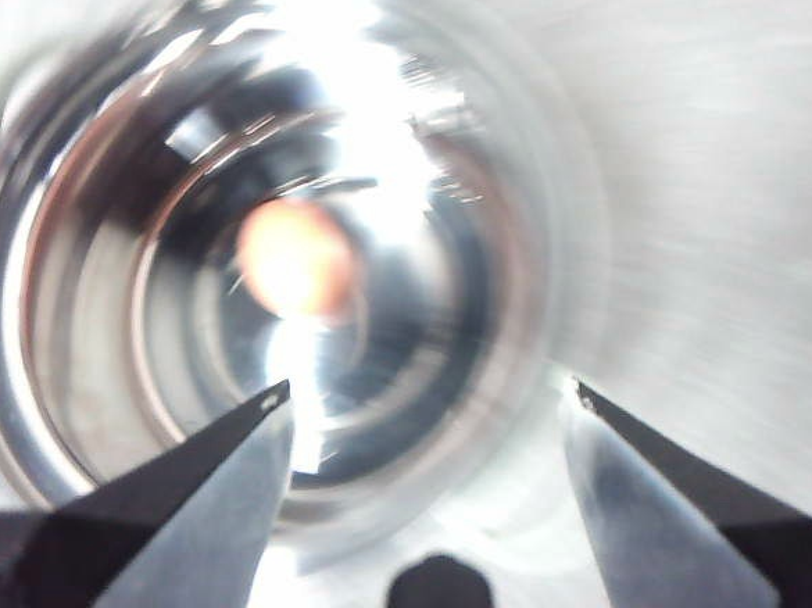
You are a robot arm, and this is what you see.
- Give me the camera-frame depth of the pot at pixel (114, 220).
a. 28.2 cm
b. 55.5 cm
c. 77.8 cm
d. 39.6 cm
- a. 28.2 cm
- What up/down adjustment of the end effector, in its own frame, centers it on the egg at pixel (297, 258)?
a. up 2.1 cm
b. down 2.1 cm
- b. down 2.1 cm
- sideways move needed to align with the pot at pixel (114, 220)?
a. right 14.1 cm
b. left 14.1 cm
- b. left 14.1 cm
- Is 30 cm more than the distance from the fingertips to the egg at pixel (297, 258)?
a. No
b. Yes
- b. Yes
